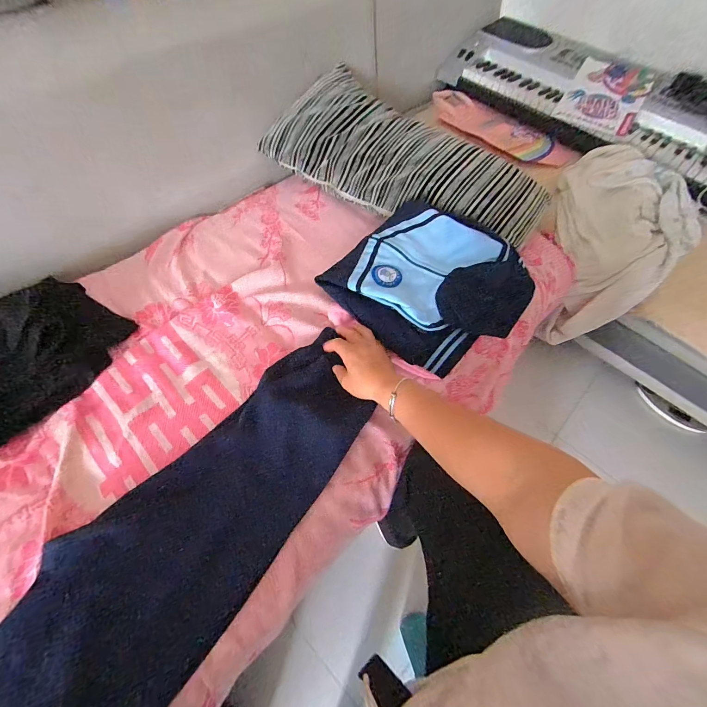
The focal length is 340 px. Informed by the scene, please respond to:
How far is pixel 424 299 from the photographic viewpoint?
56.6 cm

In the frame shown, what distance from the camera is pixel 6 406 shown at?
475mm

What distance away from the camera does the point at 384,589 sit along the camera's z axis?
78.2 cm

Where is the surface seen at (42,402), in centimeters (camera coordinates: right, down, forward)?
(-45.7, 7.2, 49.7)

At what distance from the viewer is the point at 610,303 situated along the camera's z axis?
3.331 ft

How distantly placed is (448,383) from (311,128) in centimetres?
71.0

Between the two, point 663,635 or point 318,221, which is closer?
point 663,635

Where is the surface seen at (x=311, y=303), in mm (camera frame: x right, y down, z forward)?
(-81, -95, 644)

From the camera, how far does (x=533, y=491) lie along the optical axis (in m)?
0.301

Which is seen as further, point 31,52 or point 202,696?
point 31,52

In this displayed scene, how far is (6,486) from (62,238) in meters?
0.534

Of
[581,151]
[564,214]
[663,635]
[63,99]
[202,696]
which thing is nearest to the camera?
[663,635]

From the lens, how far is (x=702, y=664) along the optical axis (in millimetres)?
148

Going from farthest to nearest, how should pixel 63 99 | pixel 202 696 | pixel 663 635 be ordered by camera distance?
pixel 63 99, pixel 202 696, pixel 663 635

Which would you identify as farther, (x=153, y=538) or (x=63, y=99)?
(x=63, y=99)

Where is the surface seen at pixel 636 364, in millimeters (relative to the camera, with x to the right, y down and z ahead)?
(894, 36, 1069)

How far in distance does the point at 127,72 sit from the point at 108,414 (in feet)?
2.299

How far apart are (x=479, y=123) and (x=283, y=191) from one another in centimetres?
87.5

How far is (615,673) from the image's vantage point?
0.582ft

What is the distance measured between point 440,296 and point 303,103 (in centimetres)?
67.4

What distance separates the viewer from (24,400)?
1.594 ft

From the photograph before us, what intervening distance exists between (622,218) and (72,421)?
1424mm

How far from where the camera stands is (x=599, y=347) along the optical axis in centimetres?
111.1
